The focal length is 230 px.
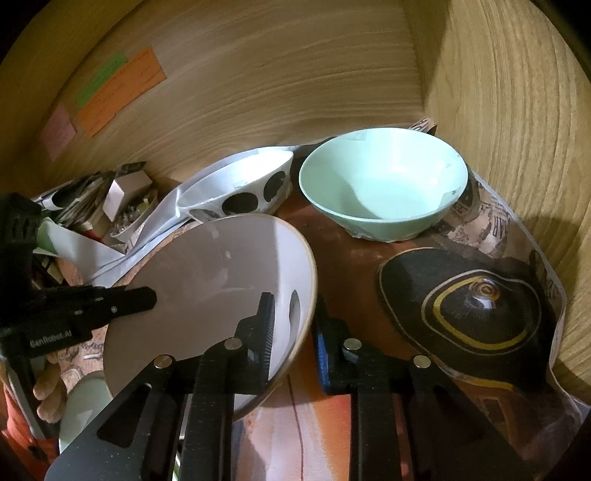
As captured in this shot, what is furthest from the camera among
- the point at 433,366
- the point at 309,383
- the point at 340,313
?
the point at 340,313

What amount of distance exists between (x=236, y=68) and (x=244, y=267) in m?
0.237

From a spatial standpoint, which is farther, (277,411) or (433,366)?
(277,411)

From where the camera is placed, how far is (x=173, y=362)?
0.067m

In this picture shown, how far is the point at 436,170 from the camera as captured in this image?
0.544ft

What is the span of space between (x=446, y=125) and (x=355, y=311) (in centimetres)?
21.5

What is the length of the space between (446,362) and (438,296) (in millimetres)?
46

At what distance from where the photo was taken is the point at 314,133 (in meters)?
0.271

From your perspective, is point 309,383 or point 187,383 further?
point 309,383

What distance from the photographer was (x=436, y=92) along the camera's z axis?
6.54 inches

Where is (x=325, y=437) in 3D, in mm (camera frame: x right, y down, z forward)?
(19, 99, 86)

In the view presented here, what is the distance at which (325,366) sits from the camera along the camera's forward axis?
72 millimetres

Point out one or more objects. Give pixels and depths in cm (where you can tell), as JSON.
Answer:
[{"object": "pale grey bowl", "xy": [214, 266], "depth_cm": 17.7}, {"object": "mint bowl", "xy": [384, 185], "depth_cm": 21.0}, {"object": "pale green plate", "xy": [81, 407]}]

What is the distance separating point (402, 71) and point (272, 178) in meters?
0.213

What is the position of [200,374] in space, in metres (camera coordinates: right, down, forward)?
(-0.028, 0.041, 0.061)

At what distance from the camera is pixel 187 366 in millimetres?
69

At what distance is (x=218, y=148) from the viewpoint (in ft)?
0.963

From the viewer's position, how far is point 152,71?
199 mm
